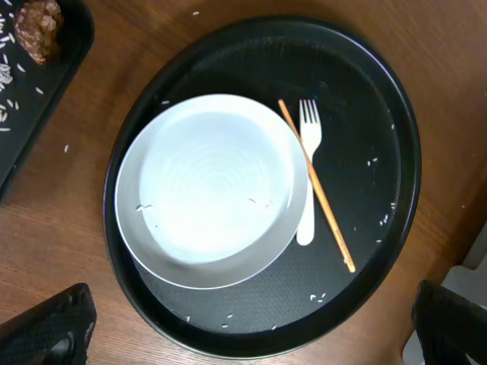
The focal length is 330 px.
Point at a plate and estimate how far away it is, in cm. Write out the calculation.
Position in the image: (211, 186)
Edges: (211, 95), (211, 288)
Span in pixels = 288 - 95 = 193 px
Real span ≈ 19.0 cm
Depth = focal length · real span / span in pixels = 330 · 19.0 / 193 = 32.5 cm
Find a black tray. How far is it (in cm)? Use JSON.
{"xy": [290, 59], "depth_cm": 32.6}
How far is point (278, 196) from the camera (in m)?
0.354
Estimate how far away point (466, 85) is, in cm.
44.1
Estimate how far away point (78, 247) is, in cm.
28.8
